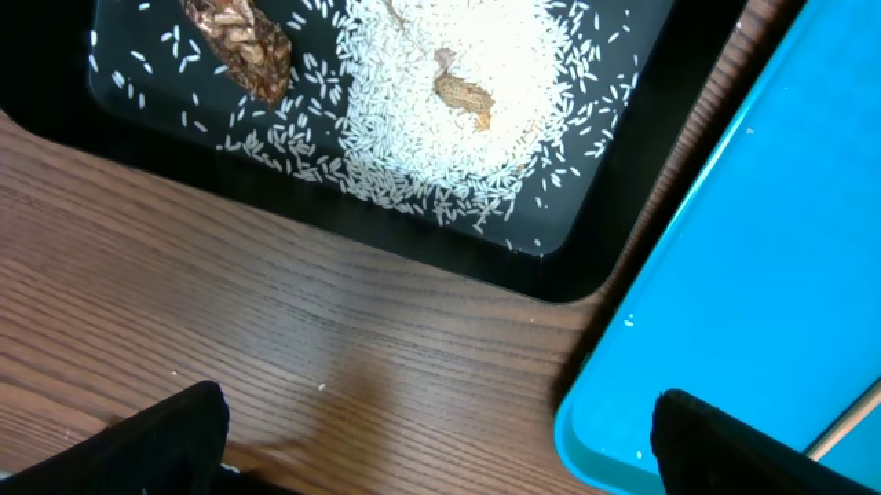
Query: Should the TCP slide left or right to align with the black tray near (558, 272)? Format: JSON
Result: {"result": "right"}
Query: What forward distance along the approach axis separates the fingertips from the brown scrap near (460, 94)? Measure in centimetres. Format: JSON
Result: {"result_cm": 14.6}
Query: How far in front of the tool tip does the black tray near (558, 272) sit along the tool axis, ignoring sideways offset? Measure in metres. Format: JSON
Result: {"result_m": 0.132}
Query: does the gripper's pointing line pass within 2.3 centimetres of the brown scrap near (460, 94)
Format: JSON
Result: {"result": false}
